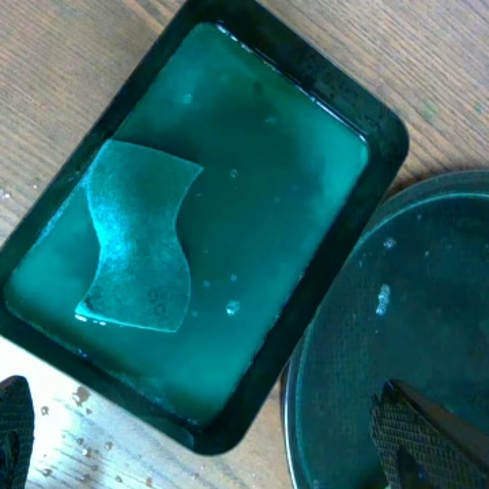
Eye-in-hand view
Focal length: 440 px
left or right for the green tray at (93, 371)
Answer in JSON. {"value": "left"}
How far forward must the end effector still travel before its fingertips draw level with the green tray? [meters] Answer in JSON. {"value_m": 0.152}
